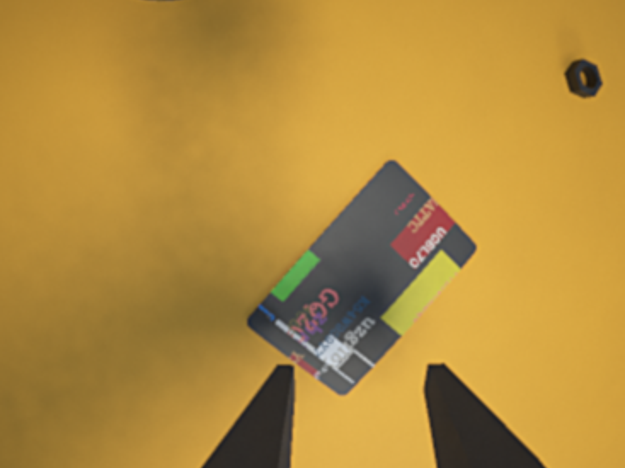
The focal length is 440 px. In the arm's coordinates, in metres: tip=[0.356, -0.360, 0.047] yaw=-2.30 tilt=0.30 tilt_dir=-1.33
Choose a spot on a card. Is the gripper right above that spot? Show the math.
Card: at (363, 279)
Spot straight below the gripper: (338, 335)
Error right in the picture: about 0.010 m
Error up in the picture: about 0.023 m
Picture right, in the arm's axes = (cos(yaw), sin(yaw)) = (cos(-2.30), sin(-2.30)) = (-0.666, -0.746)
Picture up, in the arm's axes = (-sin(yaw), cos(yaw)) = (0.746, -0.666)
Move = error right * picture right + error up * picture up = 0.010 * (-0.666, -0.746) + 0.023 * (0.746, -0.666) = (0.010, -0.023) m
Target = tip + move = (0.356, -0.360) + (0.010, -0.023) = (0.366, -0.383) m
Distance to move = sqrt(0.010^2 + (-0.023)^2) = 0.025 m
Lined up (within 0.02 m)? 0.025 >= 0.02, so no
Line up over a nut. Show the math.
Nut: at (588, 75)
Spot straight below the gripper: (338, 335)
Error right in the picture: about 0.119 m
Error up in the picture: about 0.116 m
Picture right, in the arm's axes = (cos(yaw), sin(yaw)) = (cos(-2.30), sin(-2.30)) = (-0.666, -0.746)
Picture up, in the arm's axes = (-sin(yaw), cos(yaw)) = (0.746, -0.666)
Move = error right * picture right + error up * picture up = 0.119 * (-0.666, -0.746) + 0.116 * (0.746, -0.666) = (0.007, -0.166) m
Target = tip + move = (0.356, -0.360) + (0.007, -0.166) = (0.363, -0.526) m
Distance to move = sqrt(0.007^2 + (-0.166)^2) = 0.166 m
Lined up before moving (within 0.02 m)? 0.166 >= 0.02, so no
